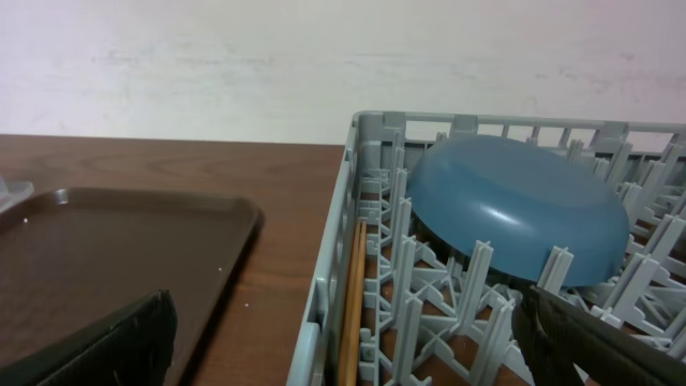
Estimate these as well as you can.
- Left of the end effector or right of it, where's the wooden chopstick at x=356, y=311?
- right
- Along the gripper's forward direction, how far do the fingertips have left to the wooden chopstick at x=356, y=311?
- 13.5 centimetres
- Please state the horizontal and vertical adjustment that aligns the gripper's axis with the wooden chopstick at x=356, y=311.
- 1.2 centimetres to the right / 12.5 centimetres down
